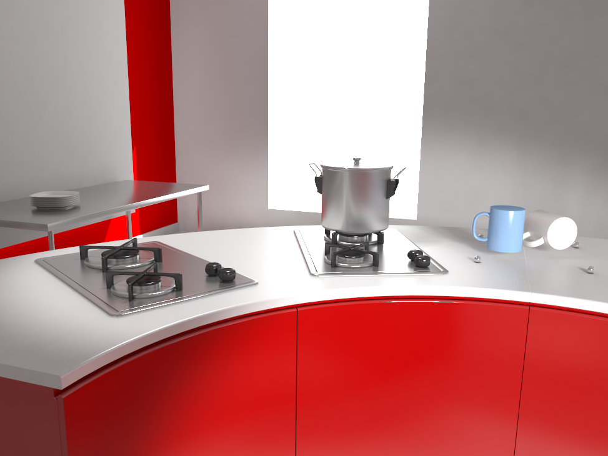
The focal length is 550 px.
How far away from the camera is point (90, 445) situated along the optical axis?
78cm

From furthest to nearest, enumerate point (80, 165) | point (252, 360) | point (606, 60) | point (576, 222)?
point (576, 222)
point (606, 60)
point (80, 165)
point (252, 360)

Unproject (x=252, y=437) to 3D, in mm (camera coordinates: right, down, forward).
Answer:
(-98, 398, 1051)

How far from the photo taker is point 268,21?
16.2 ft

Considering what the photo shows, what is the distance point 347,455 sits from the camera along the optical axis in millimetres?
1158

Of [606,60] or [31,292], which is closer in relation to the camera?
[31,292]

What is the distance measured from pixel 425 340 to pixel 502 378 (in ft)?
0.56

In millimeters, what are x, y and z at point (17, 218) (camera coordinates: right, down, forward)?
(-1404, -44, 2713)

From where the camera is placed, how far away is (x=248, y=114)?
517 cm

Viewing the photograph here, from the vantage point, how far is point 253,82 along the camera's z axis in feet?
16.7

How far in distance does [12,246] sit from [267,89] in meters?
2.52

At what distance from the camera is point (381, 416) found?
1153 mm

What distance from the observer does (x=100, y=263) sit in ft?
3.88

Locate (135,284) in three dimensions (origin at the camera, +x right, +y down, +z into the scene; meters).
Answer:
(-0.31, 0.10, 1.01)

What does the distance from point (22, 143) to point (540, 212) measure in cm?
307

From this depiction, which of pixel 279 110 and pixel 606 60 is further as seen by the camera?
pixel 279 110

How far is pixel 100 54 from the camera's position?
394 centimetres

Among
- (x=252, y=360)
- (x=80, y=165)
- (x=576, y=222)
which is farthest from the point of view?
(x=576, y=222)

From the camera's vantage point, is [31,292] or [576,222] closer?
[31,292]

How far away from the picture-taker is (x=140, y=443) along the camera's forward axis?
34.2 inches

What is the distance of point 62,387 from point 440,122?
4.30m

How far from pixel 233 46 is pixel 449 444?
456 centimetres

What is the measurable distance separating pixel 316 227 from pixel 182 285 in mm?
649
